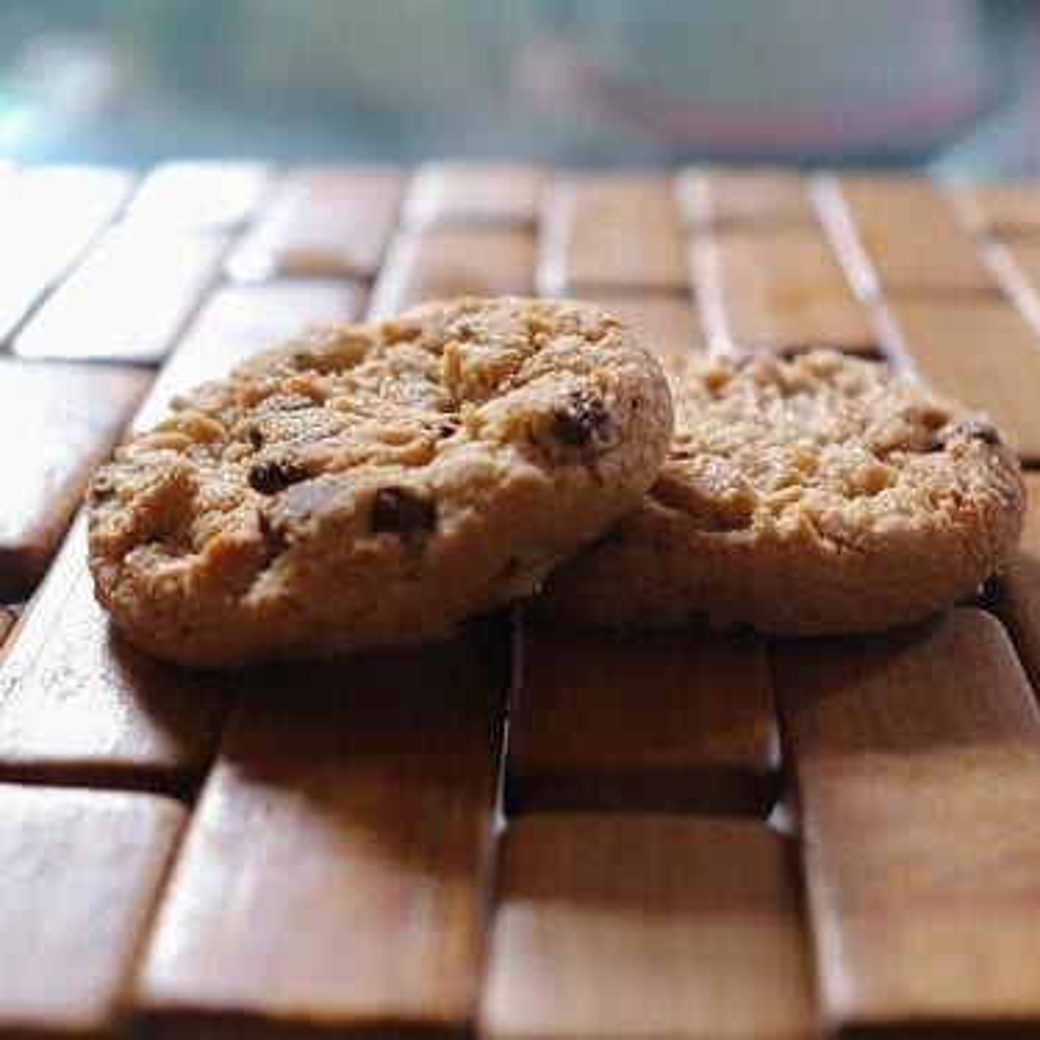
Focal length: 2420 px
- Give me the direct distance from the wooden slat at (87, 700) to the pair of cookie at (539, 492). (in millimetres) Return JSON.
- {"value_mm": 48}
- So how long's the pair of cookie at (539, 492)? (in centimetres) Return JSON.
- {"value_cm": 8.9}
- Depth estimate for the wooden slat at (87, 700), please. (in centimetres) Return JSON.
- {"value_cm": 22.9}
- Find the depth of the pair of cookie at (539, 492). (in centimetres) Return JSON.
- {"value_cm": 21.9}
